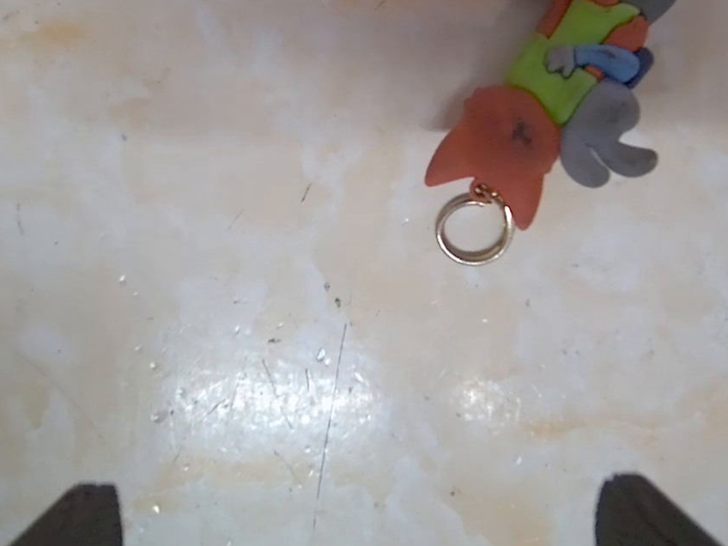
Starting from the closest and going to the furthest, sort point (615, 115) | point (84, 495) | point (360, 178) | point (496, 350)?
point (84, 495), point (615, 115), point (360, 178), point (496, 350)

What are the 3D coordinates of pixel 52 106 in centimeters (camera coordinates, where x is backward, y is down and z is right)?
(-15.5, -4.4, -8.7)

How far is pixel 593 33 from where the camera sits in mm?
138

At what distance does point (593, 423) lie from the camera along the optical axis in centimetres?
19.7

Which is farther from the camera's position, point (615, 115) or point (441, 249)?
point (441, 249)

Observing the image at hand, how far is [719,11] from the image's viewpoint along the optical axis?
0.156 m

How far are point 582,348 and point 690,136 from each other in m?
0.067

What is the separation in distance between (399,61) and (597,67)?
51mm

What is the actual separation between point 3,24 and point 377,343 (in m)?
0.136

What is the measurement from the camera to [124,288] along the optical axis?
17.4 cm

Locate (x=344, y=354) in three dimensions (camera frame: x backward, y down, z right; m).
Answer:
(-0.185, 0.023, -0.006)

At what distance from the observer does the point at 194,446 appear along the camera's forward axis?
0.633 feet

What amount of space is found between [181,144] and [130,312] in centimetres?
5.2

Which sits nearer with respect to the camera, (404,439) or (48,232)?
(48,232)

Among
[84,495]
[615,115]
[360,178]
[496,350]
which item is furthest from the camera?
[496,350]

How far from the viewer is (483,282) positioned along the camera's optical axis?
17.9cm

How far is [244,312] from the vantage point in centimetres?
17.9

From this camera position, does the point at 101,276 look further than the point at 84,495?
Yes

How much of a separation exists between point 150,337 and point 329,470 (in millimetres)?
71

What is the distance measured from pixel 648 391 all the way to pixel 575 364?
0.087ft

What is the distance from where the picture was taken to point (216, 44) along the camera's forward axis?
0.499 ft

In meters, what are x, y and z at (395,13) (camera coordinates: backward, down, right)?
(-0.152, -0.067, 0.009)

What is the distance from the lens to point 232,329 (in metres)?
0.180
